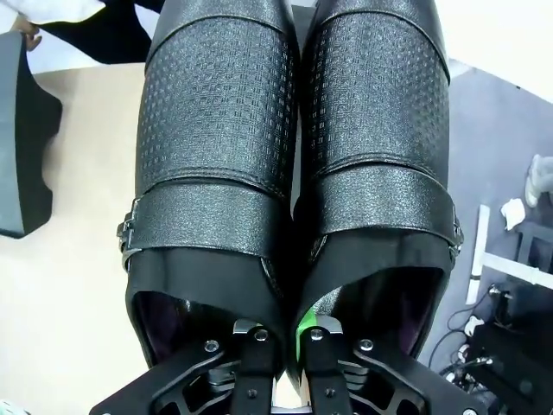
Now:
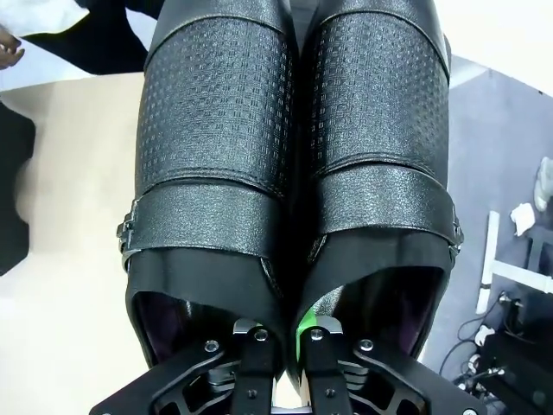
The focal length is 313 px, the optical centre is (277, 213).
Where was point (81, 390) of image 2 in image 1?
[91, 347]
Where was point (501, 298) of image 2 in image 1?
[491, 290]
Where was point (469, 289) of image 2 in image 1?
[459, 279]
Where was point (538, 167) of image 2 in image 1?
[530, 164]
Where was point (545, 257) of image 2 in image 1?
[535, 251]
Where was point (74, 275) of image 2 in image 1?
[93, 237]
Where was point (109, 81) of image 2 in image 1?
[127, 69]
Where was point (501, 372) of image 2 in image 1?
[489, 361]
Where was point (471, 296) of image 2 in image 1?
[461, 287]
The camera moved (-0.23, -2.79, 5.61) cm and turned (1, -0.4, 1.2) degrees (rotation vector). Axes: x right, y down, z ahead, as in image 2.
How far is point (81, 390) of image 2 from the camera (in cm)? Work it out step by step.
Match in image 1: (91, 347)
Lens distortion: too large to triangulate
Estimated depth ~ 30.7 cm
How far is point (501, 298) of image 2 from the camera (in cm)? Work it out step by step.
Match in image 1: (491, 290)
Lens distortion: too large to triangulate
Estimated depth ~ 124.5 cm
